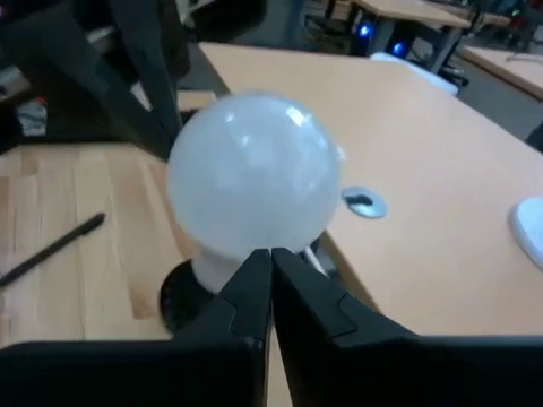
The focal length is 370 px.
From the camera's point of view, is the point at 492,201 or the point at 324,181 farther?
the point at 492,201

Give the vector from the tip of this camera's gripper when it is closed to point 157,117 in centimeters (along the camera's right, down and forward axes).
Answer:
(-4.7, -5.2, 3.2)

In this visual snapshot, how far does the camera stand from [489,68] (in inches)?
55.26

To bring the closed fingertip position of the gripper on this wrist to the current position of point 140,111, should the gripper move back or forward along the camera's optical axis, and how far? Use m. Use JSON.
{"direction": "forward", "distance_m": 0.033}

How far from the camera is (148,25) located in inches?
5.90

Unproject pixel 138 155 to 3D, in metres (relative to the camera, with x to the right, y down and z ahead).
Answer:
(-0.205, -0.074, 0.550)

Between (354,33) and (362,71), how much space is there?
254.3cm

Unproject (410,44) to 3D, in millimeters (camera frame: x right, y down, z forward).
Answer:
(1117, -1288, 3034)

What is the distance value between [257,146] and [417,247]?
1.609ft

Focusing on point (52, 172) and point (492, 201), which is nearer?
point (52, 172)

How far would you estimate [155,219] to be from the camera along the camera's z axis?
461 millimetres

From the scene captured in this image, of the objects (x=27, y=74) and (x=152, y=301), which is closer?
(x=27, y=74)

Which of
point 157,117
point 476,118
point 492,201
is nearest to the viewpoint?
point 157,117

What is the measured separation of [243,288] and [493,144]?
3.329ft

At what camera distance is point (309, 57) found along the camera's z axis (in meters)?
1.103

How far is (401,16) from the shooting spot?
222.5 centimetres

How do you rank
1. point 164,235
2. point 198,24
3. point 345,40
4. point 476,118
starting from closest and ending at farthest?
point 198,24, point 164,235, point 476,118, point 345,40

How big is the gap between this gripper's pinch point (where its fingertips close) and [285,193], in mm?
21

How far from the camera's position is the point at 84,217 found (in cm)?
43.4

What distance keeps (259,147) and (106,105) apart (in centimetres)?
7.4

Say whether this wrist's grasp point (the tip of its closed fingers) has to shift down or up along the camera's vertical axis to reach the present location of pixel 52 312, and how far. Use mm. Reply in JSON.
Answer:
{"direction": "down", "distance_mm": 87}

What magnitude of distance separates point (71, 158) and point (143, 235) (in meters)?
0.182

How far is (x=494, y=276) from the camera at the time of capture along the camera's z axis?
541 mm

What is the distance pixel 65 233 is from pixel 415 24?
3.073 meters

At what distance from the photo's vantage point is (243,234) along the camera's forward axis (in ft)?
0.377

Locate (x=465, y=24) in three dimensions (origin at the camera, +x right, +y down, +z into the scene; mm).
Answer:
(1257, -1167, 2454)

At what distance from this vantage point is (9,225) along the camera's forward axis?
15.61 inches
